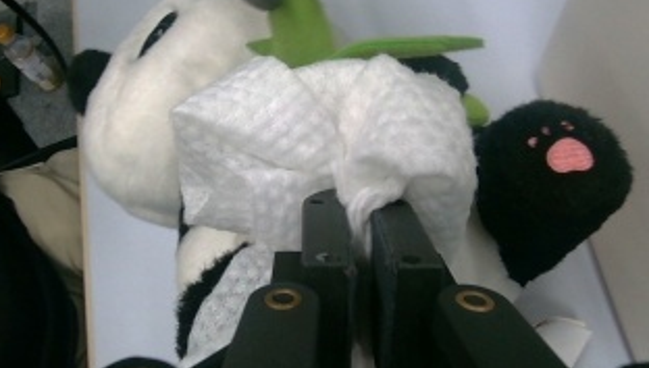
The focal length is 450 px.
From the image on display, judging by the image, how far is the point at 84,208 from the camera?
0.280m

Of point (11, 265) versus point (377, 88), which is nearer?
point (377, 88)

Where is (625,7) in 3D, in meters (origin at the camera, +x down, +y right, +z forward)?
(-0.070, 0.119, 0.184)

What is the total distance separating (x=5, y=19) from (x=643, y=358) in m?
1.616

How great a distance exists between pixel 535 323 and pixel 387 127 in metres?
0.178

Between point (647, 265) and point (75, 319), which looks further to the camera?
point (75, 319)

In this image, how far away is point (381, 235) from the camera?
8.6cm

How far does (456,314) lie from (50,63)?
137.3 cm

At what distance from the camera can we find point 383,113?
4.06 inches

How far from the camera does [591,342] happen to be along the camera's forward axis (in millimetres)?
222

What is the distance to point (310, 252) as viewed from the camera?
0.079 metres

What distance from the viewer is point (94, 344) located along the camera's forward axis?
0.242m

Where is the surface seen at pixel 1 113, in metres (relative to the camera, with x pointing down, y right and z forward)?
(-0.085, -0.387, 0.525)

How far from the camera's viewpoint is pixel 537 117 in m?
0.143

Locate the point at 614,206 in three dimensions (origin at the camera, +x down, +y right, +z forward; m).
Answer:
(0.007, 0.085, 0.135)

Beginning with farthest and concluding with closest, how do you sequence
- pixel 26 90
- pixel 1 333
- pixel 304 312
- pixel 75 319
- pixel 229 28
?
pixel 26 90, pixel 75 319, pixel 1 333, pixel 229 28, pixel 304 312

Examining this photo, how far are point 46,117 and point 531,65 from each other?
1.213m

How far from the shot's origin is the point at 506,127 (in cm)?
14.4

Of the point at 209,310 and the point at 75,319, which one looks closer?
the point at 209,310

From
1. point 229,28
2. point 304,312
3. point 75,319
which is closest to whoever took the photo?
point 304,312

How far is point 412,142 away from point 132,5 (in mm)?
332

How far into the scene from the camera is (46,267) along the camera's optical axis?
0.361m

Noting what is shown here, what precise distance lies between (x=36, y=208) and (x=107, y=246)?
0.542 ft
